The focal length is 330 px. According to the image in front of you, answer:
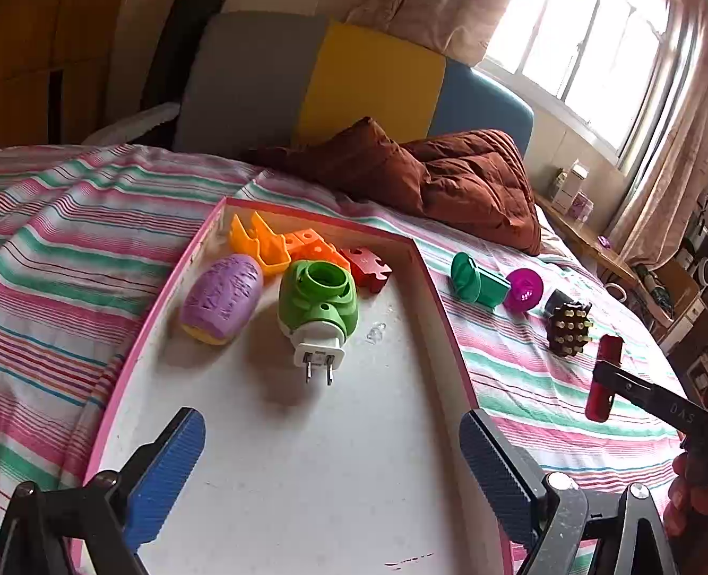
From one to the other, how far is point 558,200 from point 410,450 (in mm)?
1320

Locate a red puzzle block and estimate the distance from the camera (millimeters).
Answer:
(365, 264), 283 millimeters

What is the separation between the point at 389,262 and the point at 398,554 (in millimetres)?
253

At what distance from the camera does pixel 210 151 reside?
34.69 inches

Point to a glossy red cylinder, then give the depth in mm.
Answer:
[599, 403], 195 mm

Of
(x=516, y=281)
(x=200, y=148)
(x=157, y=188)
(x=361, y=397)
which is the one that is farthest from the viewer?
(x=200, y=148)

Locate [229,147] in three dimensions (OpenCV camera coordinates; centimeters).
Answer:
(-37.3, -44.0, 88.4)

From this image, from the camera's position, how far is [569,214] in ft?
4.003

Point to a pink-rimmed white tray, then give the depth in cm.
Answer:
(428, 288), 27.1 cm

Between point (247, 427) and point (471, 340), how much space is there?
0.211 metres

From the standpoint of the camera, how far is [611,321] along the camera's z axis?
1.679 feet

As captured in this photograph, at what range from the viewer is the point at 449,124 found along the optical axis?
911 millimetres

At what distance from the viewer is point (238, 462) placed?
0.446ft

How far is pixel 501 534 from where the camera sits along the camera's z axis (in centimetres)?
11.4

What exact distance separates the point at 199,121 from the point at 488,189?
2.749ft

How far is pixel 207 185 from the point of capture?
0.357 metres

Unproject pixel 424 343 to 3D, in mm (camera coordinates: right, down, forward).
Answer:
(56, 44, 249)

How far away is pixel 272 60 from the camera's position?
778mm

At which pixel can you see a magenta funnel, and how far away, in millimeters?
(522, 291), 365 millimeters

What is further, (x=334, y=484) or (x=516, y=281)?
(x=516, y=281)

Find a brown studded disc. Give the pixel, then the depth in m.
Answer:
(568, 330), 0.323 m

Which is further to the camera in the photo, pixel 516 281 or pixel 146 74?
pixel 146 74
